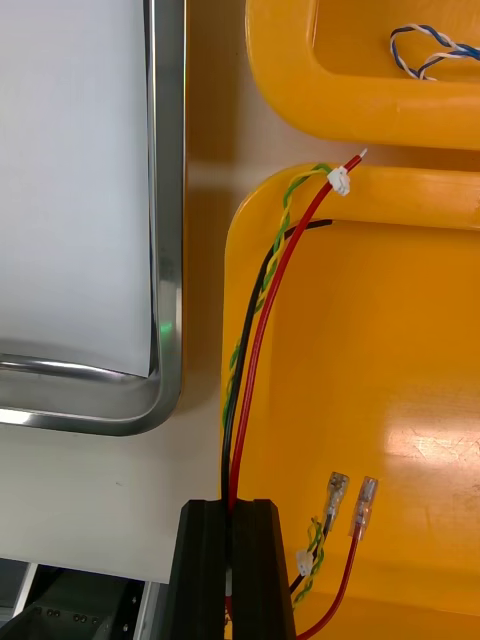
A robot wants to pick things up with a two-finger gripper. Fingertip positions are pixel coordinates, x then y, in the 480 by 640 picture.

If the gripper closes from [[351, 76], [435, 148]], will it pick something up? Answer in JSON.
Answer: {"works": false, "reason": "misses"}

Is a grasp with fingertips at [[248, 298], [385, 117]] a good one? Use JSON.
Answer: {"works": true}

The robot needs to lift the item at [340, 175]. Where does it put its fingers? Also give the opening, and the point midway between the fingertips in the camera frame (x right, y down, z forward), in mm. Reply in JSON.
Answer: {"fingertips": [[270, 185], [348, 246]], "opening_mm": 28, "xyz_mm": [22, -29, 111]}

